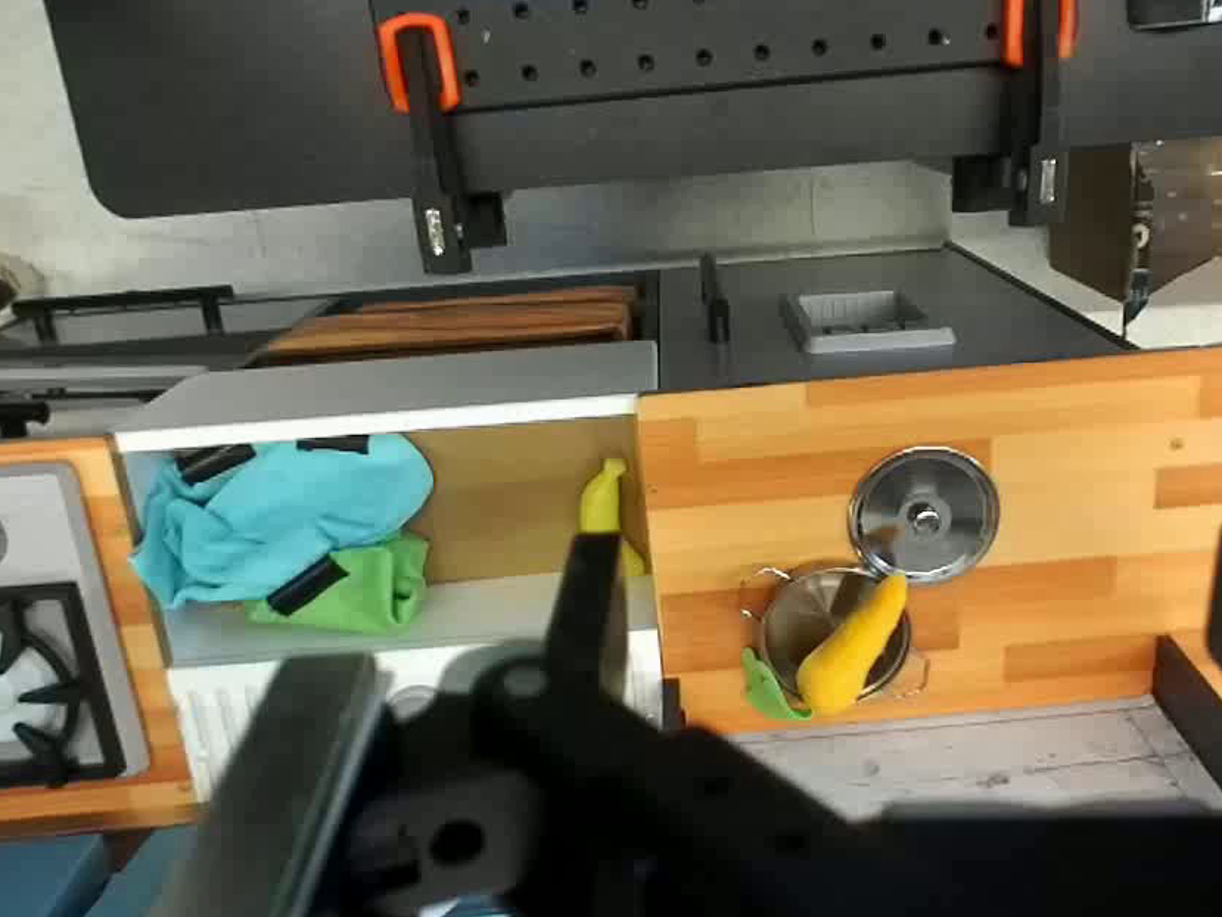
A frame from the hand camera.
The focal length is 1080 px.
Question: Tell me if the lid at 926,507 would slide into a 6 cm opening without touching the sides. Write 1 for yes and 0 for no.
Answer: 0

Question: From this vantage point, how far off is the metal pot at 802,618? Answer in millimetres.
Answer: 697 mm

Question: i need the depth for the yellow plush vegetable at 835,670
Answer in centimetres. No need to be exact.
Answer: 66 cm

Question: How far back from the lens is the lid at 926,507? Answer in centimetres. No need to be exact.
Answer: 69 cm

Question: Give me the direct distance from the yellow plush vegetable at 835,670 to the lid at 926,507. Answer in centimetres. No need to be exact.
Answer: 12 cm

